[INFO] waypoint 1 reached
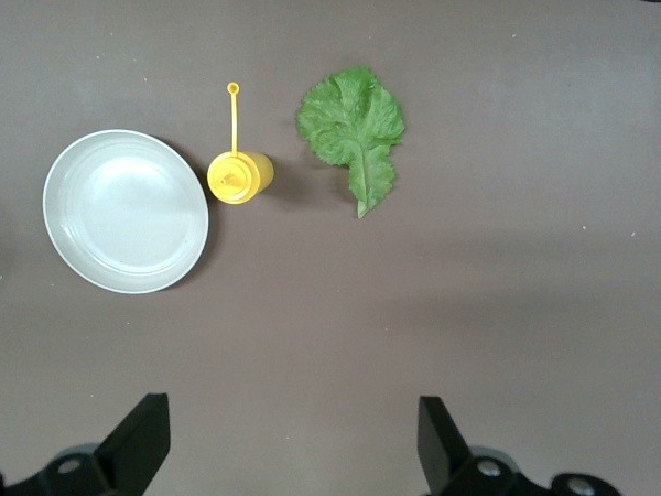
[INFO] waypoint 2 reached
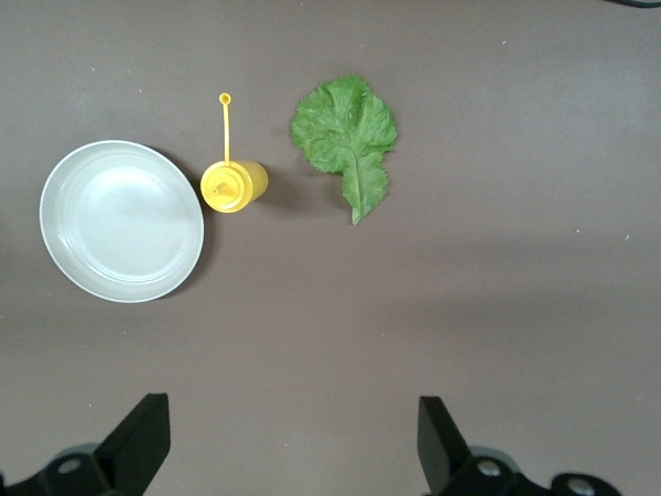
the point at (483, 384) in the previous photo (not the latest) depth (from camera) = 586 millimeters
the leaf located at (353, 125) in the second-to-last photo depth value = 497 millimeters
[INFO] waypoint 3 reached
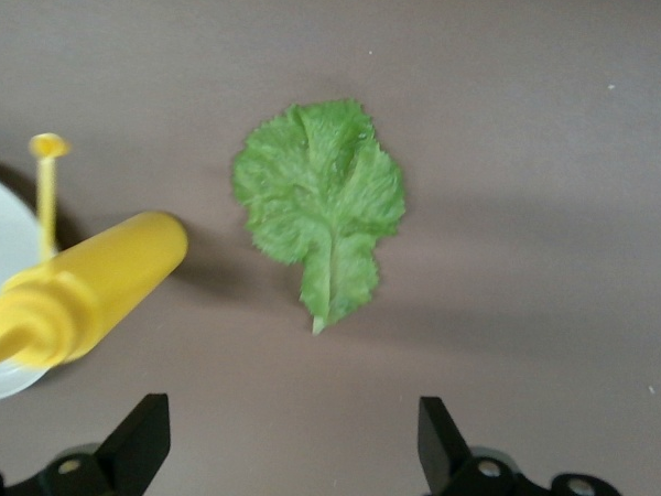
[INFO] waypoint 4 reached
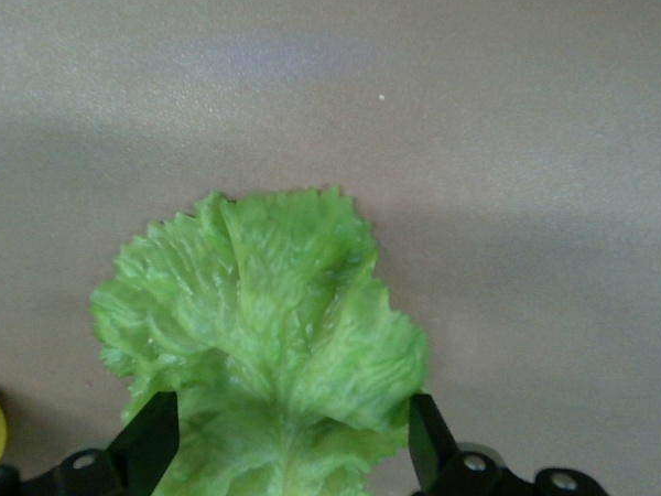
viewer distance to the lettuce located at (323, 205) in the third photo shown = 300 millimeters
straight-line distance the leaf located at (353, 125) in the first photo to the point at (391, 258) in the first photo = 172 millimeters
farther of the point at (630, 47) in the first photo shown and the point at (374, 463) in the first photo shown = the point at (374, 463) in the first photo shown
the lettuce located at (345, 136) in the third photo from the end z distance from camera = 505 millimeters
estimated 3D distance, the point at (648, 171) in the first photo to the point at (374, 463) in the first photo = 530 millimeters
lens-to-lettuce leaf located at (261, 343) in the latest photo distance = 142 millimeters
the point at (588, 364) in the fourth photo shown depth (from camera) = 162 millimeters
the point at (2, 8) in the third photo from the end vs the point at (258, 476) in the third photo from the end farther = the point at (258, 476) in the third photo from the end
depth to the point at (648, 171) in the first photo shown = 528 millimeters
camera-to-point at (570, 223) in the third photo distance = 319 millimeters
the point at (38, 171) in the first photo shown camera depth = 518 millimeters
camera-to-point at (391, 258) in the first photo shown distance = 547 millimeters
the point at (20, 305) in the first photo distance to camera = 554 millimeters
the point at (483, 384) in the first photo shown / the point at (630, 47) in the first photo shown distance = 452 millimeters
